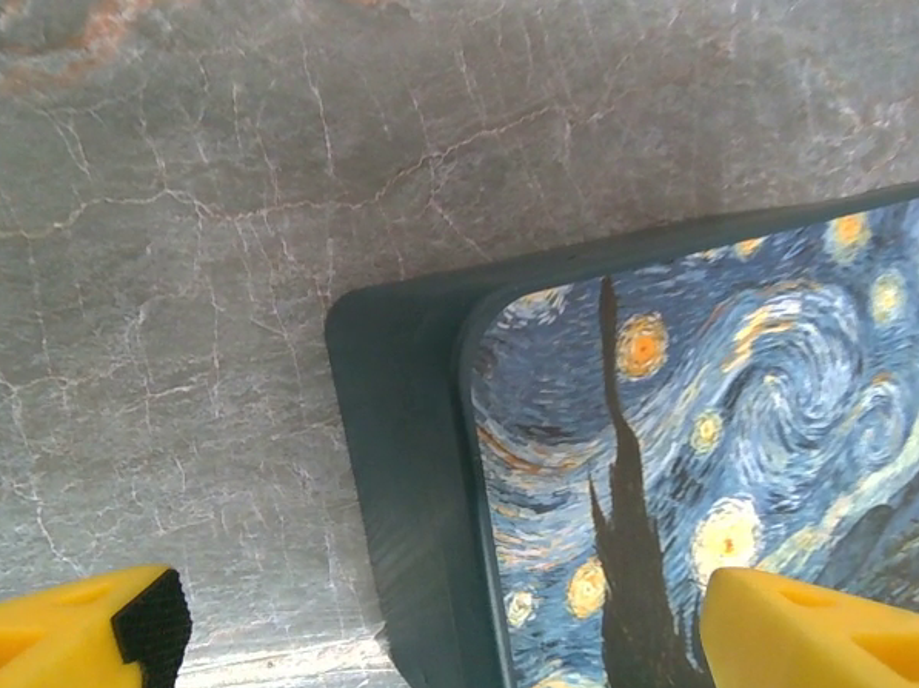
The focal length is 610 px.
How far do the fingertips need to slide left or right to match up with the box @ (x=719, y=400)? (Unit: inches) Right: 2.3 in
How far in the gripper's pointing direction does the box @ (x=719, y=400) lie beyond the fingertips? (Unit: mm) Approximately 42 mm
